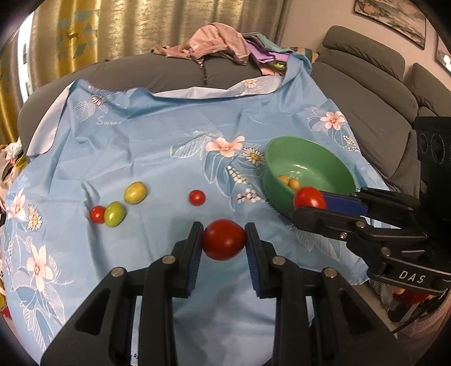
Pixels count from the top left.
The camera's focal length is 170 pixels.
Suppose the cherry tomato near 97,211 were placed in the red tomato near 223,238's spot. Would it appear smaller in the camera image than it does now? no
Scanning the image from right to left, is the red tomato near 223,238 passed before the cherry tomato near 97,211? yes
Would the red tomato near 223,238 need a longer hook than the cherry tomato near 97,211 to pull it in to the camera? no
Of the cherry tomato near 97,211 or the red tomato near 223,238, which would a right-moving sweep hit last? the red tomato
